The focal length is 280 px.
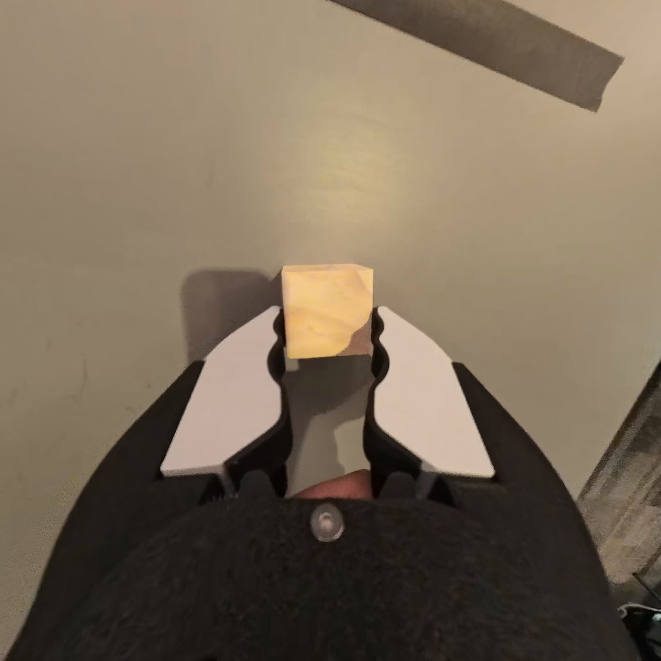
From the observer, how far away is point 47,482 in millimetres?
171

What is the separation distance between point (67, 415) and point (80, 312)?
6.4 centimetres

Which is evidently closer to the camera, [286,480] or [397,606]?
[397,606]

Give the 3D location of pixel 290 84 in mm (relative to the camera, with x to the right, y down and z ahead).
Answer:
(-18, -112, 127)

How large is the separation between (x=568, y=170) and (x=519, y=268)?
0.184ft

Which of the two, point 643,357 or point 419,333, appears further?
point 643,357

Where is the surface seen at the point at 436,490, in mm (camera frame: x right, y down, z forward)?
(24, 36, 63)

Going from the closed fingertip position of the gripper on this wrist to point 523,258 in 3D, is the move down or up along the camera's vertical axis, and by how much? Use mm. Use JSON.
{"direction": "up", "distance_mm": 34}

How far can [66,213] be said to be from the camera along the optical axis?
131 mm

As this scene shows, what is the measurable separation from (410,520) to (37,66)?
8.12 inches

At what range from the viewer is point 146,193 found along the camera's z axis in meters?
0.132

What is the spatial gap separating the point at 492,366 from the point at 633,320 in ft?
0.338

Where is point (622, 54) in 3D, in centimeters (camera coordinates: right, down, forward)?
(14.7, -13.9, 14.0)

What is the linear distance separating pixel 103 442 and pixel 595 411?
341mm

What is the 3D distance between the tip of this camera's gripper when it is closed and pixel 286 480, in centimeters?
12.8

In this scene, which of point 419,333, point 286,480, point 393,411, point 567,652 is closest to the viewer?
point 567,652

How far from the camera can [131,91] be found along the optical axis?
12.0cm

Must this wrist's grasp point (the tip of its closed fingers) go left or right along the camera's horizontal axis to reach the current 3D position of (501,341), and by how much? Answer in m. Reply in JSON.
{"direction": "right", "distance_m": 0.113}

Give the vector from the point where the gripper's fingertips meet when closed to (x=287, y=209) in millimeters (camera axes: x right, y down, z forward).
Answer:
(-21, -52, -1)

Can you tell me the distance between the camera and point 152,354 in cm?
15.6

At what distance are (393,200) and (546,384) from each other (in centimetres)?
16.9

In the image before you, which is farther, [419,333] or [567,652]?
[419,333]

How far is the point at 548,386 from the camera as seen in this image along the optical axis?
0.199 metres

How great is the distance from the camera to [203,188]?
13.5 cm

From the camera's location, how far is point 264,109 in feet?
0.421

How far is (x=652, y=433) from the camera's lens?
128.2cm

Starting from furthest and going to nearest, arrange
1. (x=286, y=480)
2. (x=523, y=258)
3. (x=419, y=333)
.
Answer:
(x=286, y=480)
(x=523, y=258)
(x=419, y=333)
